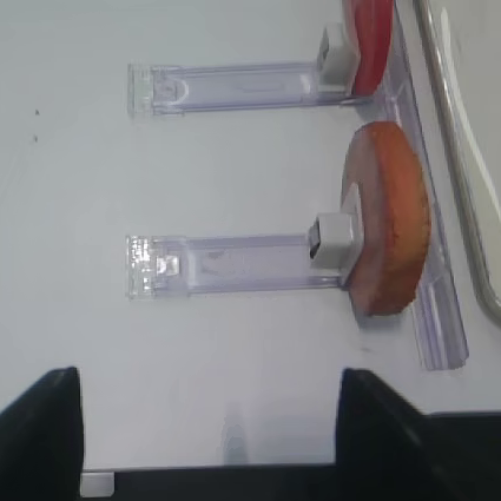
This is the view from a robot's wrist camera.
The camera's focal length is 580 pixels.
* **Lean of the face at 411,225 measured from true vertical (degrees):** 65
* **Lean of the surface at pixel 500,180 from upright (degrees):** 88
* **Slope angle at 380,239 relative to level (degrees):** 87
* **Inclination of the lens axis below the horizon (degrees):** 68
